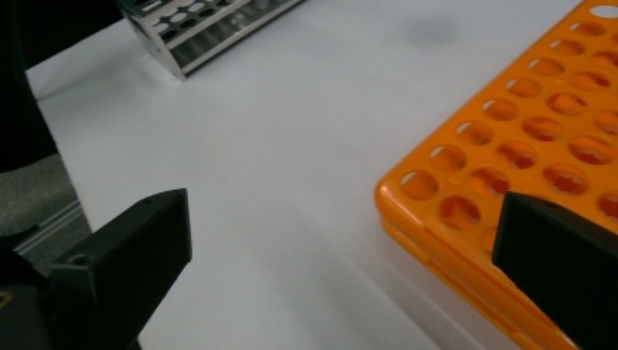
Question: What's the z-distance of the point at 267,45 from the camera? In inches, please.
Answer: 13.9in

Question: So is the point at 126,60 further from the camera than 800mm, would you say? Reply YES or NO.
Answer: NO

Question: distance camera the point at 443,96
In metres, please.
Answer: 0.251m

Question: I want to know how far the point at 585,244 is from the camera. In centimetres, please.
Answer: 6.5cm

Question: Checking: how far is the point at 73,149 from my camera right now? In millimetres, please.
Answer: 318mm

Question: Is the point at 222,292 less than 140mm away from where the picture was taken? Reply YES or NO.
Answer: NO

